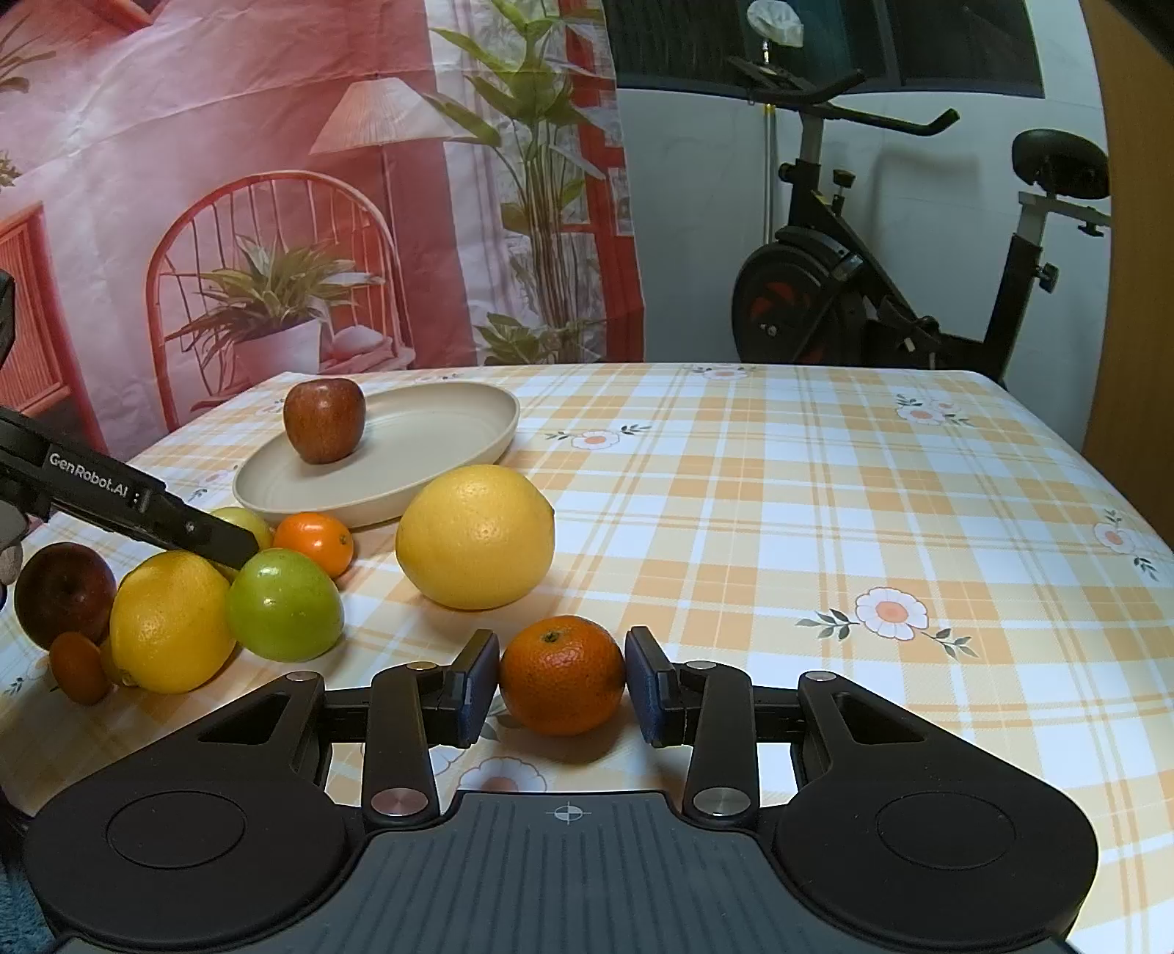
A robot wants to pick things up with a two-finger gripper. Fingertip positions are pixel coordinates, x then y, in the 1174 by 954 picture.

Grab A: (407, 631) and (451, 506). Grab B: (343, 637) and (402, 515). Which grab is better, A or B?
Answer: A

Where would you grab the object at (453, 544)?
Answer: [[373, 565], [583, 550]]

